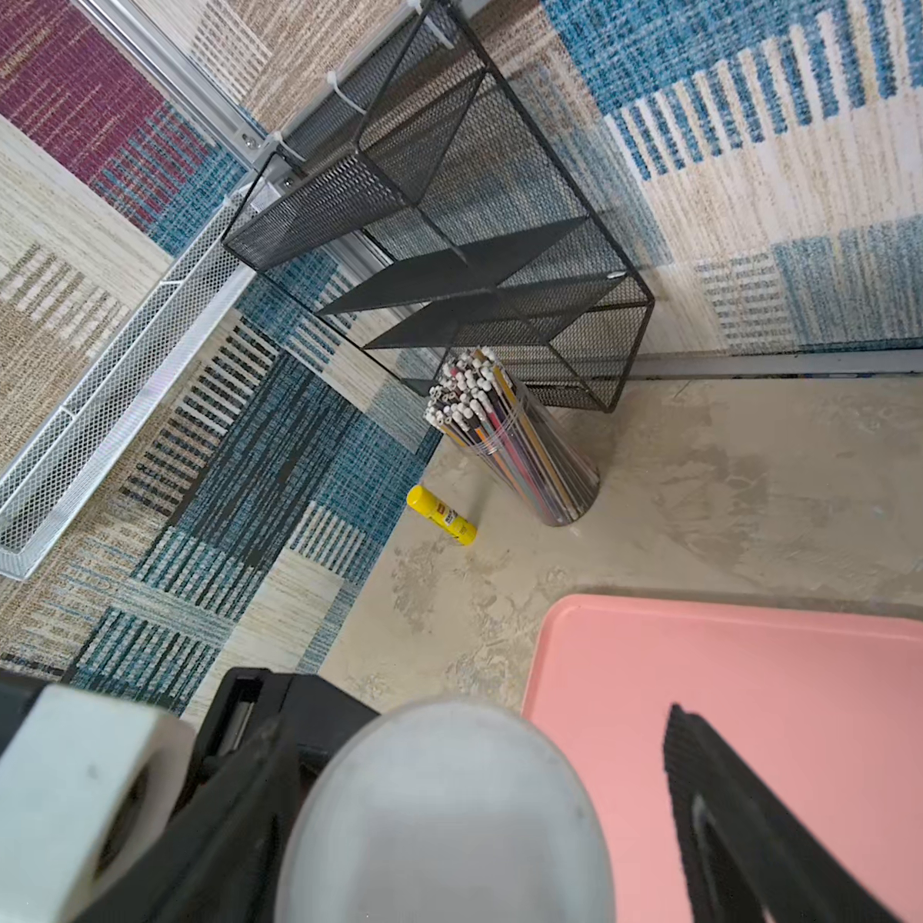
Current distance from fingertips to the lid, in mm? No need to be exact.
Answer:
It measures 13mm.
